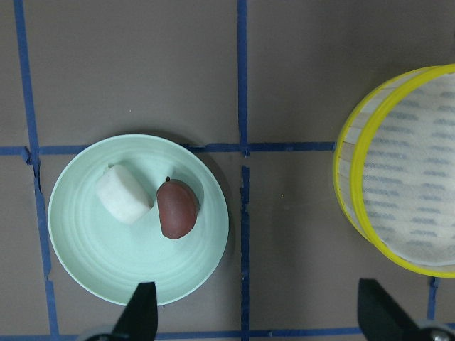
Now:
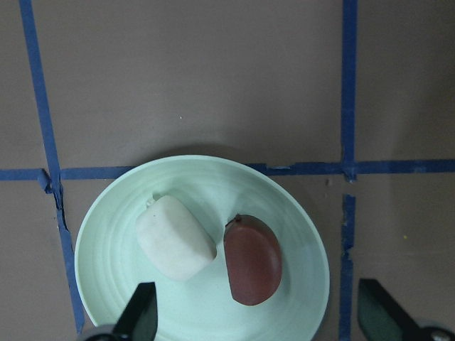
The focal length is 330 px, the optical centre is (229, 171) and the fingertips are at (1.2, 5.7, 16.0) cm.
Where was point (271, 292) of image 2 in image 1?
[189, 229]
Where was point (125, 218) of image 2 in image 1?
[87, 183]
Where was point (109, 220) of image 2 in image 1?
[75, 184]
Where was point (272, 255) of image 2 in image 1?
[190, 204]
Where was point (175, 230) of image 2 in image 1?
[123, 185]
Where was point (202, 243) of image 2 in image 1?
[142, 196]
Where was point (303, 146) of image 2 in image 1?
[214, 132]
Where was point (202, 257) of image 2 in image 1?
[141, 205]
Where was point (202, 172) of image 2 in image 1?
[144, 148]
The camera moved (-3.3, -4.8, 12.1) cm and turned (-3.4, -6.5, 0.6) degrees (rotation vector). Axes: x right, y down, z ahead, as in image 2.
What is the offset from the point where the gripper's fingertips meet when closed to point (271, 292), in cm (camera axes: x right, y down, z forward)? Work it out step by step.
Same point in image 1: (189, 229)
Lens distortion: small
Without the rotation = (189, 229) rotated by (3.4, 6.5, -0.6) degrees = (227, 209)
Shift in y = 209 - 292 = -83 px
Pixels from centre = 209 - 171 = 38 px
Depth = (focal length * move down - pixels from centre * move ahead) / shift = (330 * (-4.8) - 38 * 12.1) / (-83) = (-1584 - 459.8) / (-83) = -2043.8 / (-83) = 24.6 cm
Right of the camera = (x - centre x) * depth / focal length = (271 - 229) * 24.6 / 330 = 3.1 cm
Down from the camera = (y - centre y) * depth / focal length = (292 - 171) * 24.6 / 330 = 9.0 cm
From the fingertips = (right, down, depth) - fingertips = (3.1, 9.0, 24.6) - (1.2, 5.7, 16.0) = (1.9, 3.3, 8.6) cm
Would closing now pinch that exact spot? no
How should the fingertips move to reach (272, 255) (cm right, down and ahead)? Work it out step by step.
Same point in image 1: (190, 204)
Lens distortion: small
Without the rotation = (190, 204) rotated by (3.4, 6.5, -0.6) degrees = (228, 184)
Shift in y = 184 - 255 = -71 px
Pixels from centre = 184 - 171 = 13 px
Depth = (focal length * move down - pixels from centre * move ahead) / shift = (330 * (-4.8) - 13 * 12.1) / (-71) = (-1584 - 157.3) / (-71) = -1741.3 / (-71) = 24.5 cm
Right of the camera = (x - centre x) * depth / focal length = (272 - 229) * 24.5 / 330 = 3.2 cm
Down from the camera = (y - centre y) * depth / focal length = (255 - 171) * 24.5 / 330 = 6.2 cm
From the fingertips = (right, down, depth) - fingertips = (3.2, 6.2, 24.5) - (1.2, 5.7, 16.0) = (2.0, 0.5, 8.5) cm
Would closing now pinch that exact spot? no
